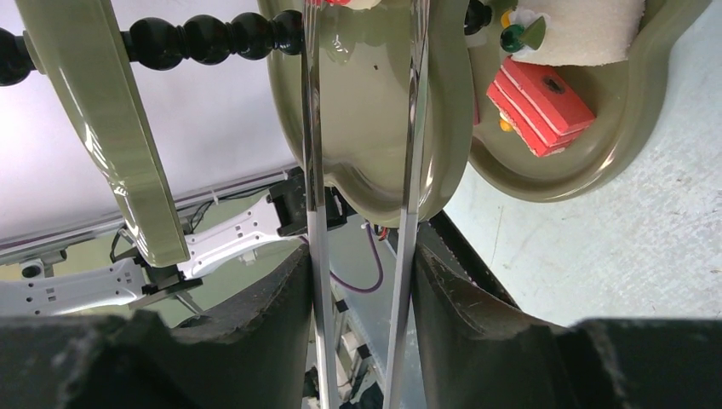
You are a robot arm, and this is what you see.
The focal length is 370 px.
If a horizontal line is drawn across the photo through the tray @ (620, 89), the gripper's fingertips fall below it.
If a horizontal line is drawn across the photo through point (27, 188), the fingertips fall below it.
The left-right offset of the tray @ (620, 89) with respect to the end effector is 0.146 m right.
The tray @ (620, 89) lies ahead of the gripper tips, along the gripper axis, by 0.101 m.
